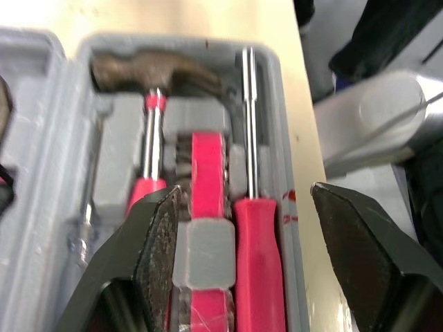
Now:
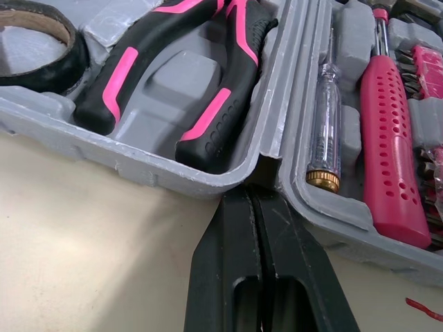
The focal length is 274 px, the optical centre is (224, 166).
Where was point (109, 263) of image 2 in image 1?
out of view
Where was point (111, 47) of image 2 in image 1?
out of view
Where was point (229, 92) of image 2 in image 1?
out of view
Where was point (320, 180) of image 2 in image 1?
out of view
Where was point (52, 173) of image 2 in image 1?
out of view
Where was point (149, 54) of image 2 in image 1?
out of view
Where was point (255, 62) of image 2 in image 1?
out of view
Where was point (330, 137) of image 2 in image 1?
out of view
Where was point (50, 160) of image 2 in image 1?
out of view
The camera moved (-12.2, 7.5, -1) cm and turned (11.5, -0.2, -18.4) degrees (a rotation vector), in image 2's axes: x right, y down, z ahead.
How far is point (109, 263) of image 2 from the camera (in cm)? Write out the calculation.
Same point in image 1: out of view, so can't triangulate
Depth ~ 8.7 cm
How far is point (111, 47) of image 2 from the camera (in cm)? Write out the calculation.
Same point in image 1: out of view, so can't triangulate
Depth ~ 9.9 cm
